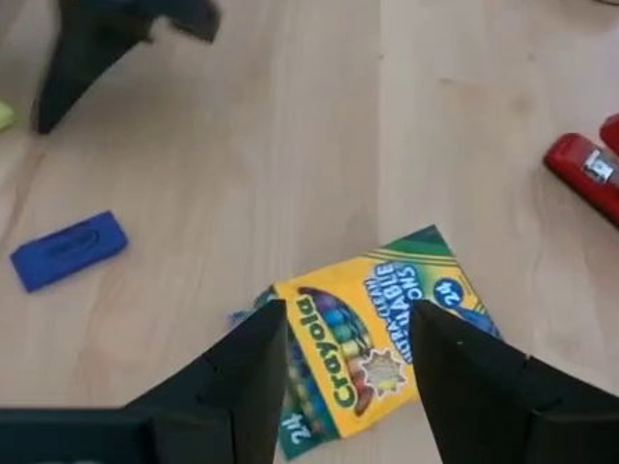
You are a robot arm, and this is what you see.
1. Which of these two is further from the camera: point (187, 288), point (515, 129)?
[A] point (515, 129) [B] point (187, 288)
A
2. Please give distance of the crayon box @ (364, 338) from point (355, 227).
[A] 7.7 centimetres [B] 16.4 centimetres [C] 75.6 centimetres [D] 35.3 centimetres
A
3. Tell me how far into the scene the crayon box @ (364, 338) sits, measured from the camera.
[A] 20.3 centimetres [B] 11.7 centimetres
A
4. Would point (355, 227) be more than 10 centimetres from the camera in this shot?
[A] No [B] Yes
B
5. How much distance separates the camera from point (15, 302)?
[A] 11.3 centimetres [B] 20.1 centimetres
B
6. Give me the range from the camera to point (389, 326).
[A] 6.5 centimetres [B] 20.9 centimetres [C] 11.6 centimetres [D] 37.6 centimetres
B
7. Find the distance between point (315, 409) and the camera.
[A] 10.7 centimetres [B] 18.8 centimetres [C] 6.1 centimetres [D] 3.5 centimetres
B
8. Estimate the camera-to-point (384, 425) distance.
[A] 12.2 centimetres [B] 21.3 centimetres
B
